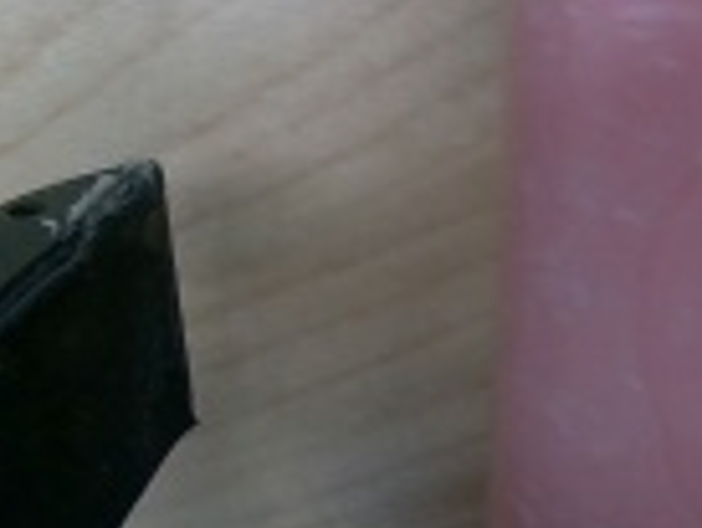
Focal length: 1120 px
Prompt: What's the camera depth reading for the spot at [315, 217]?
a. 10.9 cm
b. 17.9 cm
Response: a.

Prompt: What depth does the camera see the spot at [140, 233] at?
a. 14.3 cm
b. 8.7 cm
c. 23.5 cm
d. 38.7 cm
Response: b.

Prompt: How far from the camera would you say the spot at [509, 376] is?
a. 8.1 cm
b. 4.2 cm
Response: a.

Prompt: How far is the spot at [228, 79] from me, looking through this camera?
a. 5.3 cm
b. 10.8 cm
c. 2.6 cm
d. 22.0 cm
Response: b.

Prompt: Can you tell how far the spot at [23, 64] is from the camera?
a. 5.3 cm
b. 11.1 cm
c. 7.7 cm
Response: b.

